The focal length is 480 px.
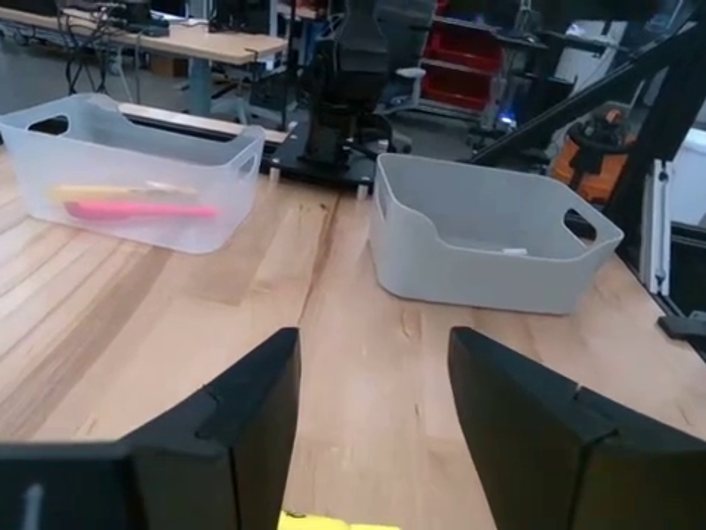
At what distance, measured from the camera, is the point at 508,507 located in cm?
8.0

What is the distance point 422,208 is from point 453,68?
3802 millimetres

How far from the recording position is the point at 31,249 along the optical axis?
14.26 inches

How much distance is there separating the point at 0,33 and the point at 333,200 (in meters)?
4.12

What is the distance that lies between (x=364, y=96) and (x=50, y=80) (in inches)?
125.81

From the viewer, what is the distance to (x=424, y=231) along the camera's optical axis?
367mm

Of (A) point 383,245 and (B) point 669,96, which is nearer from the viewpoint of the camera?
(A) point 383,245

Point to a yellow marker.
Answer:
[330, 521]

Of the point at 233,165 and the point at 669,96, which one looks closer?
the point at 233,165

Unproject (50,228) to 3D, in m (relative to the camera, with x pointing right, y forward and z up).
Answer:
(-0.256, 0.391, 0.031)

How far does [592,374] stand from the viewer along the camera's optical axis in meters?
0.36

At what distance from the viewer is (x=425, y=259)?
1.242 ft

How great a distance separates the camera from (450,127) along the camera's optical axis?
406.6 centimetres

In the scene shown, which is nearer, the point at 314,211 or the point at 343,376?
the point at 343,376

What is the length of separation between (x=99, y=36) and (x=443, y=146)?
8.249 feet

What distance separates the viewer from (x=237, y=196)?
1.378ft

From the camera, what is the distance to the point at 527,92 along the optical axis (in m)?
3.60

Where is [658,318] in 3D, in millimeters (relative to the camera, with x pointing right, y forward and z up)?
(281, 446, -49)
